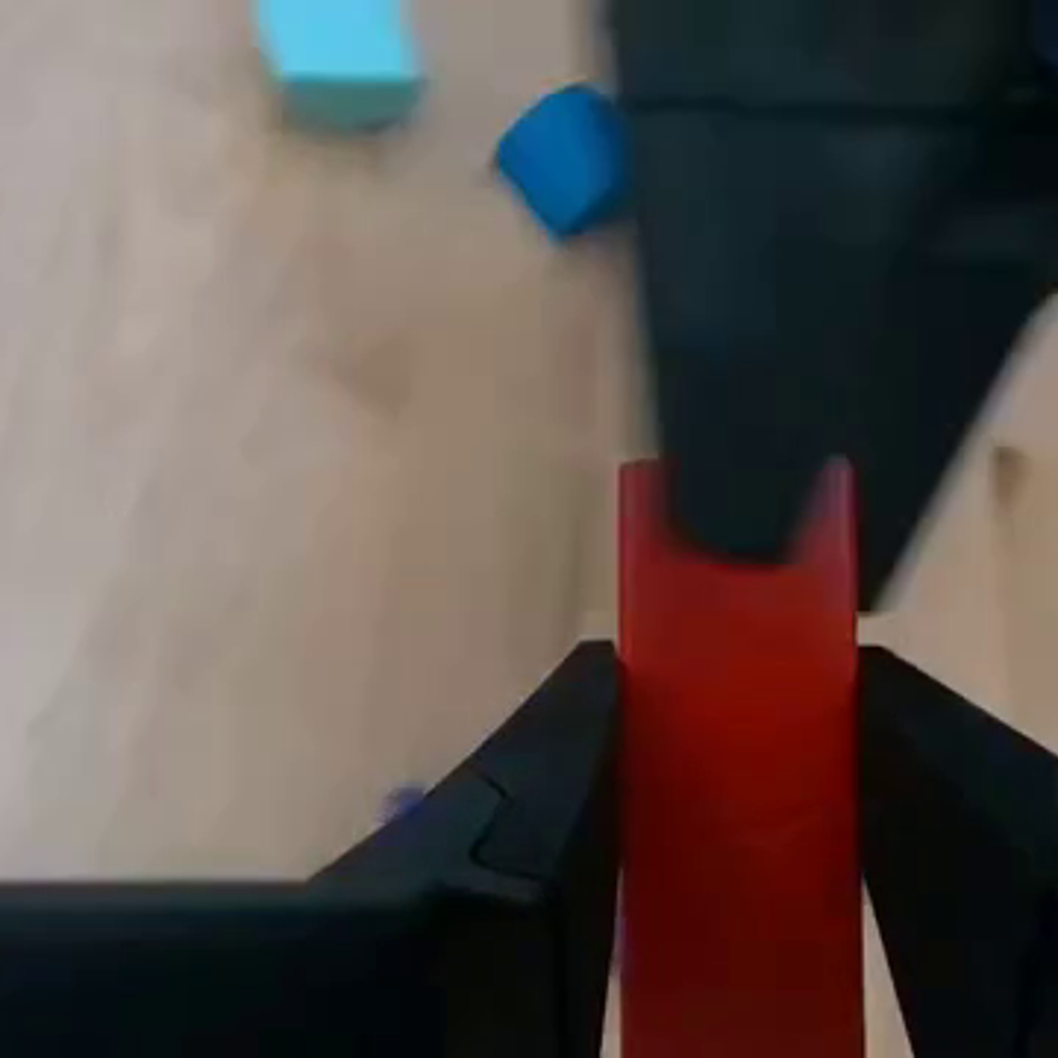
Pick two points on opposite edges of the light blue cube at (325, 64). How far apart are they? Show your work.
Actual span ≈ 3.6 cm
Edges: (268, 64), (418, 64)
Apparent span = 418 − 268 = 150 px
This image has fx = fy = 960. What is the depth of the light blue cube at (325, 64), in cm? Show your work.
Distance from the camera = focal length × actual span ÷ apparent span = 960 × 3.6 ÷ 150 = 23.0 cm
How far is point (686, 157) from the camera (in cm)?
7.2
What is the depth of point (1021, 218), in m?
0.12
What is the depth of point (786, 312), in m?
0.07
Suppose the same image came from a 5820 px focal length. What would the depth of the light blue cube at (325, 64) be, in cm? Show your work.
Distance from the camera = focal length × actual span ÷ apparent span = 5820 × 3.6 ÷ 150 = 139.7 cm
